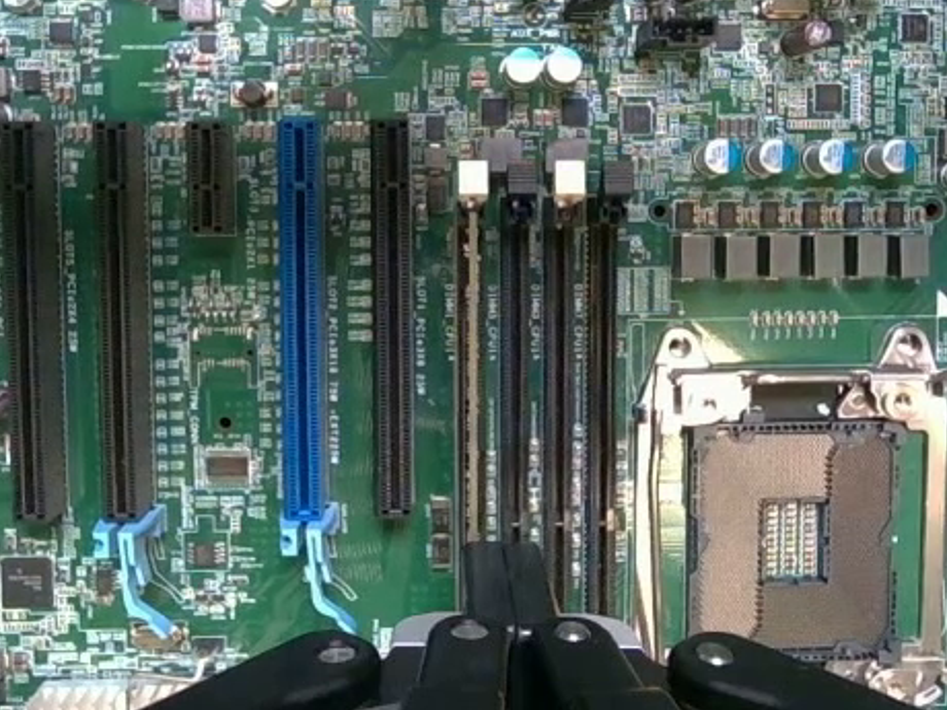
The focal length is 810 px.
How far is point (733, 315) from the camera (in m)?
0.20
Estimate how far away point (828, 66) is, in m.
0.19
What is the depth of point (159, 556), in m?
0.19
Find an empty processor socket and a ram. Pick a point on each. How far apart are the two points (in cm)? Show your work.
Empty processor socket: pixel (795, 529), depth ≈ 19.6 cm
Ram: pixel (474, 377), depth ≈ 19.3 cm
Gap across the image ≈ 8.7 cm
Depth gap = 19.6 - 19.3 = 0.3 cm
Distance = sqrt(gap across the image^2 + depth gap^2) = sqrt(8.7^2 + 0.3^2) = 8.7 cm
